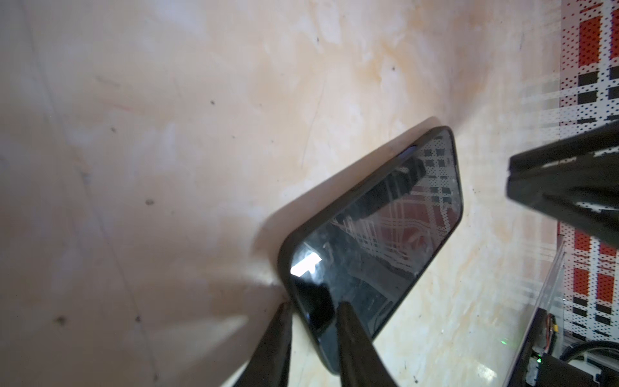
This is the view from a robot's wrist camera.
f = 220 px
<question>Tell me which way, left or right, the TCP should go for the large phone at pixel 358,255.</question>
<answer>Right.</answer>
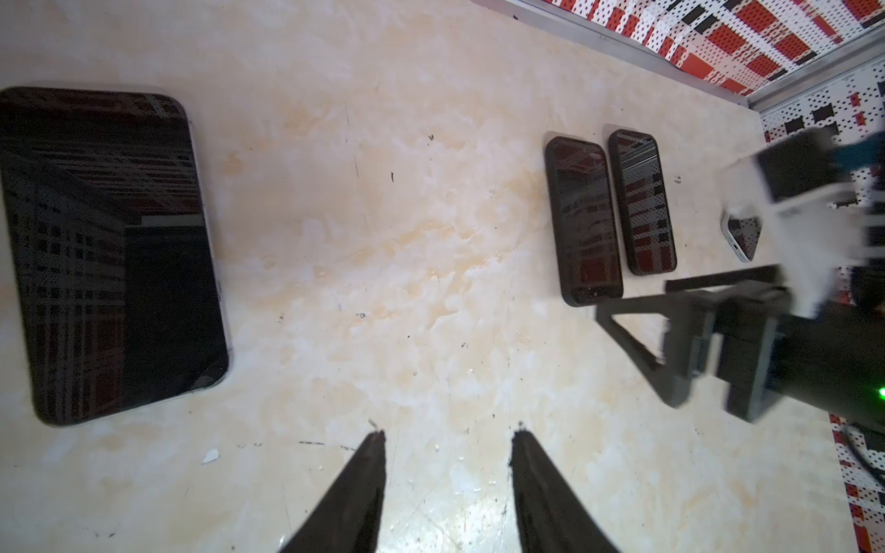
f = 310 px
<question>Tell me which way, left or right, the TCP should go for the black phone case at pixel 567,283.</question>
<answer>Right.</answer>
